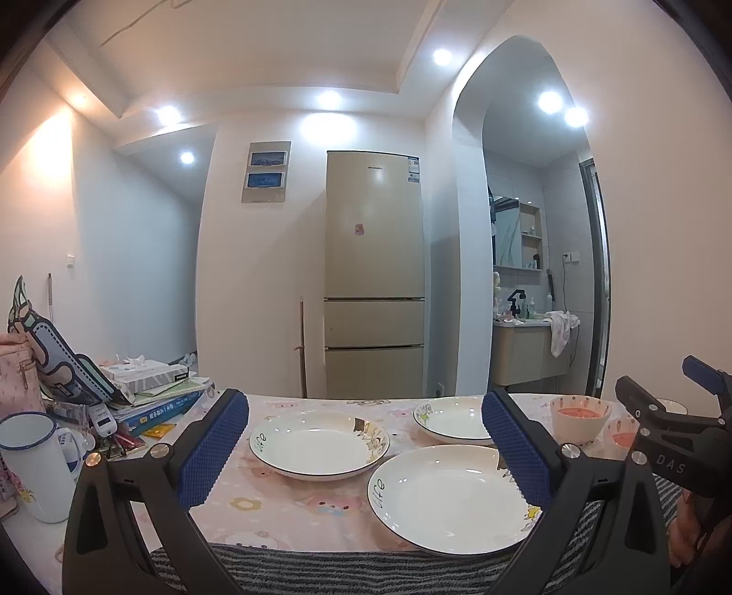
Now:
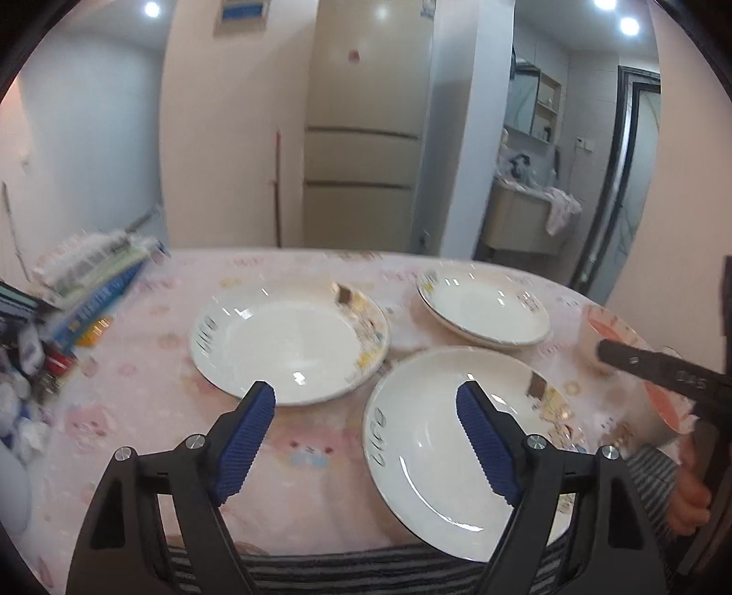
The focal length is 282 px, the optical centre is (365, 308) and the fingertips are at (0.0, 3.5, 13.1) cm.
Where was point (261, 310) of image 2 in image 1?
[298, 432]
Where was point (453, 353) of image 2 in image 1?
[437, 449]
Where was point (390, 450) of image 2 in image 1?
[387, 501]
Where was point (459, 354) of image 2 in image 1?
[441, 449]
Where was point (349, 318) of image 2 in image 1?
[363, 438]
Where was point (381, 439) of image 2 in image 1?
[381, 495]
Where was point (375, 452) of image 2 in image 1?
[376, 501]
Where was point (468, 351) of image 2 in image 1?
[451, 446]
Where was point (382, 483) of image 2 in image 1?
[380, 514]
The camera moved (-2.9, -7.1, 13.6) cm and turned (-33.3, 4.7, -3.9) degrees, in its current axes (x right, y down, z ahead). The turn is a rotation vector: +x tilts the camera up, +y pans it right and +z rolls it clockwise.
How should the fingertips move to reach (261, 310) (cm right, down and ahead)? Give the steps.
Match in image 1: (298, 432)
Lens distortion: too large to triangulate
Depth: about 33.7 cm
Right of the camera: about -13.2 cm
Down from the camera: about 0.2 cm
From the fingertips = (right, down, depth) - fingertips = (-13.2, 0.2, 33.7) - (0.0, 3.5, 13.1) = (-13.2, -3.3, 20.6) cm
Is that point where the fingertips would close? no
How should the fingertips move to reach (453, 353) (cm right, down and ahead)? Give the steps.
Match in image 1: (437, 449)
Lens distortion: too large to triangulate
Depth: about 27.9 cm
Right of the camera: about 9.1 cm
Down from the camera: about 4.6 cm
From the fingertips = (right, down, depth) - fingertips = (9.1, 4.6, 27.9) - (0.0, 3.5, 13.1) = (9.1, 1.1, 14.8) cm
Is that point where the fingertips would close? no
